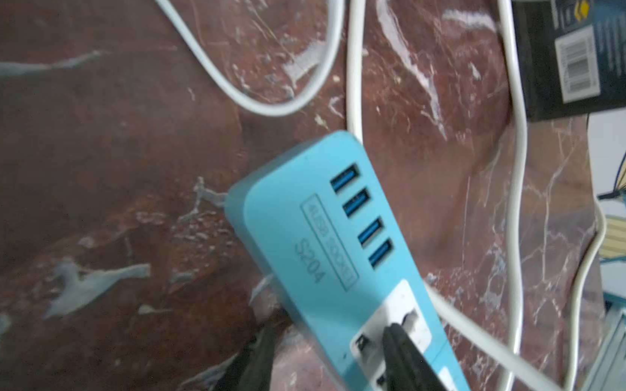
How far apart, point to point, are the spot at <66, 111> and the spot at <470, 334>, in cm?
About 17.3 centimetres, straight-line.

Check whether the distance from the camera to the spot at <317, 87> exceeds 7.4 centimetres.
yes

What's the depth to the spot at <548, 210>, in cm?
Depth: 23.4 centimetres.

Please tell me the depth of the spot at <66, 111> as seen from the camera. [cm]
It's 7.8 centimetres away.

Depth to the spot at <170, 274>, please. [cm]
9.1 centimetres.

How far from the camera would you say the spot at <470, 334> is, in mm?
About 115 millimetres.

